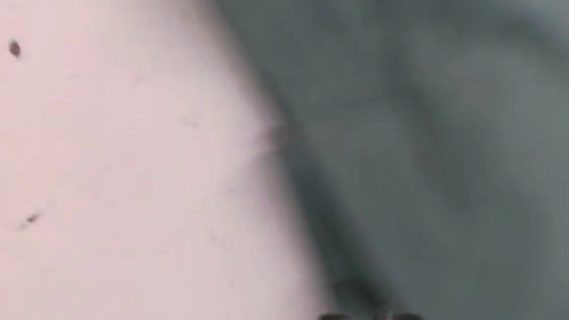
The spot at 530,257 lies at roughly twenty-six centimetres from the camera.
The estimated depth of the spot at 50,91 from the camera is twenty-six centimetres.
From the viewpoint of this photo, the spot at 90,120 is twenty-six centimetres away.
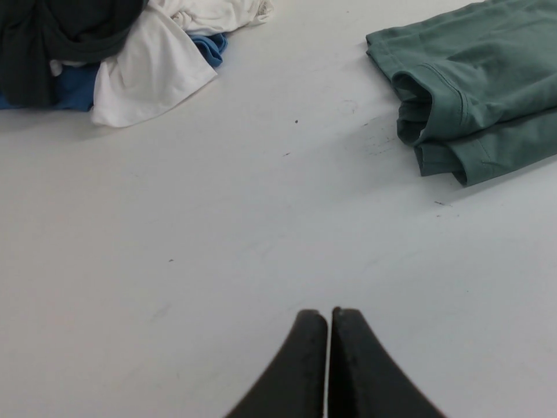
The spot at 281,251 lies at roughly forty-two centimetres from the camera.
The estimated depth of the spot at 25,256 from the camera is fifty centimetres.
From the viewpoint of this photo, the spot at 97,186 is fifty-four centimetres away.
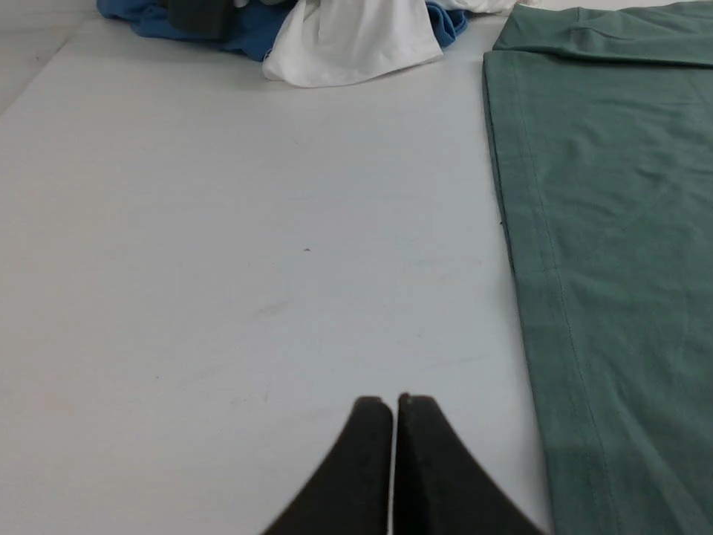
The spot at 2,157 lies at roughly fifty-one centimetres from the camera.
The estimated depth of the spot at 213,432 from the camera is twenty-nine centimetres.
From the viewpoint of this photo, the spot at 579,495 is twenty-four centimetres away.
